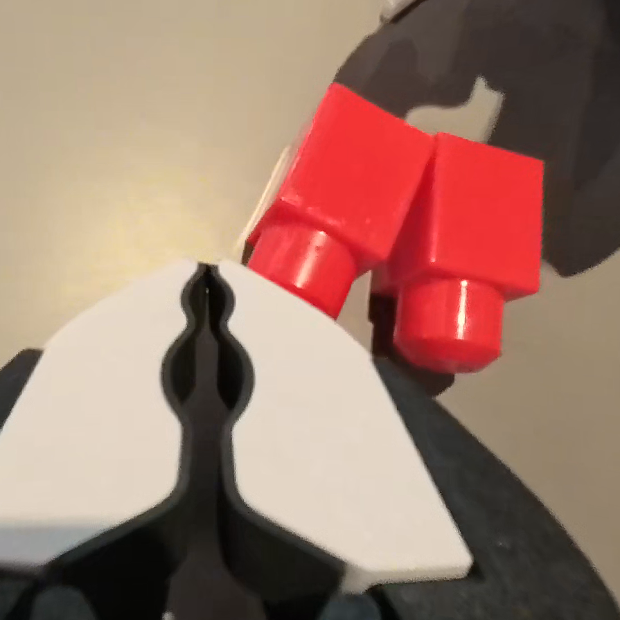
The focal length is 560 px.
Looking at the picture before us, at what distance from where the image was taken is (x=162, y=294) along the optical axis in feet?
0.350

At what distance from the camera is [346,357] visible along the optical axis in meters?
0.098

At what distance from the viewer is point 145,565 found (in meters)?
0.068

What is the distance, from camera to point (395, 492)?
7.6 cm

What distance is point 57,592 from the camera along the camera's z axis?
0.056 metres

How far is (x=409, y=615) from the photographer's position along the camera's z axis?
0.062 m

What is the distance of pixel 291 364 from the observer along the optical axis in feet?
0.309
